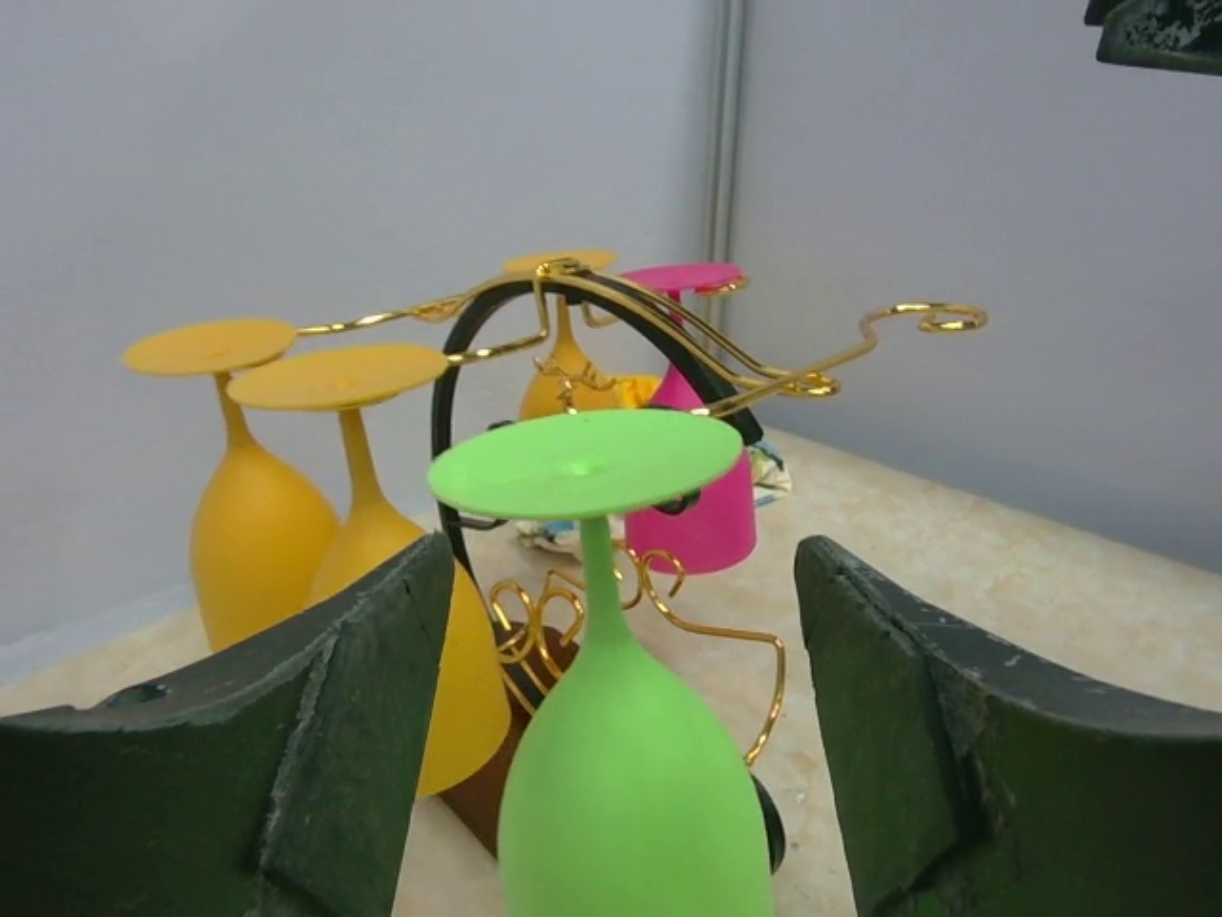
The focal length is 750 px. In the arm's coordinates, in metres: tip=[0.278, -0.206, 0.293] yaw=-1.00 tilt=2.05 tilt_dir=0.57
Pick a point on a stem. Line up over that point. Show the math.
Stem: pixel (604, 625)
Spot straight below the gripper: (629, 861)
Gap right in the image ≈ -0.005 m
Gap up in the image ≈ 0.029 m
Image right, in the arm's axes = (cos(yaw), sin(yaw)) = (cos(-1.00), sin(-1.00)) = (0.540, -0.841)
Image up, in the arm's axes = (-sin(yaw), cos(yaw)) = (0.841, 0.540)
Move = gap right × image right + gap up × image up = -0.005 × (0.540, -0.841) + 0.029 × (0.841, 0.540) = (0.022, 0.020) m
Target = tip + move = (0.278, -0.206) + (0.022, 0.020) = (0.300, -0.186) m
Length of the move = √(0.022² + 0.020²) = 0.030 m
Lined up before moving (within 0.02 m)? 0.030 ≥ 0.02, so no
